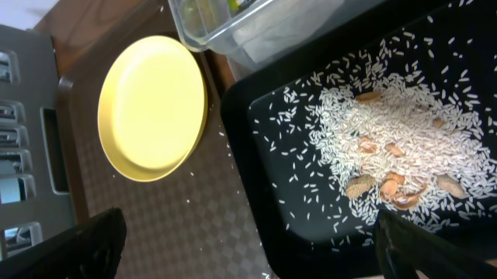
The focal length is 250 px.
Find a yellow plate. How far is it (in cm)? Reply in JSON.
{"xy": [152, 104], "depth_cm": 33.2}
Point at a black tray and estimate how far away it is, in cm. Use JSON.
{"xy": [303, 258], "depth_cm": 23.8}
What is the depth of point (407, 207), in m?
0.20
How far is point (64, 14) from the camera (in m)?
0.46
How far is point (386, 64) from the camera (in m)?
0.21
